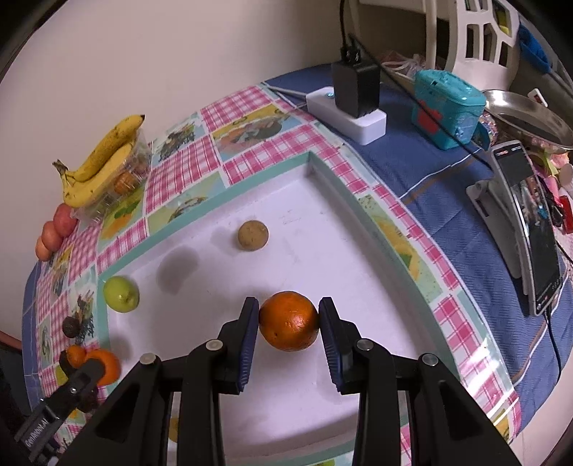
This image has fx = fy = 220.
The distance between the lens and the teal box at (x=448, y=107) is 16.5 centimeters.
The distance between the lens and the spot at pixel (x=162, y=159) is 33.4 centimeters.
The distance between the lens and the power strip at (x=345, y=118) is 23.0 centimeters.
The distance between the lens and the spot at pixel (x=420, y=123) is 22.4 centimeters.
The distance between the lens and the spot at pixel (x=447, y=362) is 9.8 centimeters.
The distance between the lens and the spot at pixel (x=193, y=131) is 34.9 centimeters.
